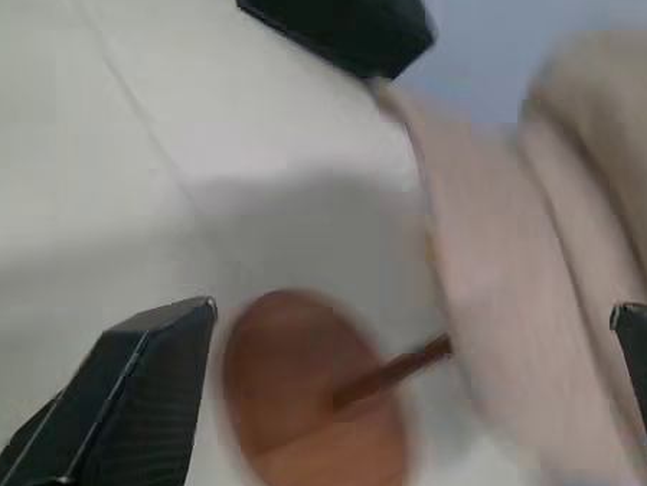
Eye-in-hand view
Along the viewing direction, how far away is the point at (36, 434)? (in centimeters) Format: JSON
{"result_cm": 6.1}

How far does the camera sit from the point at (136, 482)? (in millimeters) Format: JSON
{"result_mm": 67}

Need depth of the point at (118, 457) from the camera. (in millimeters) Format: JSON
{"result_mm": 63}

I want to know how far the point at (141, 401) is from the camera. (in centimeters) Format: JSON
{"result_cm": 6.8}

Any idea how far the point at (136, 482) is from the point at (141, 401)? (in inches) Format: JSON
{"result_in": 0.4}

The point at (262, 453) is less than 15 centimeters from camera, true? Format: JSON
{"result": false}

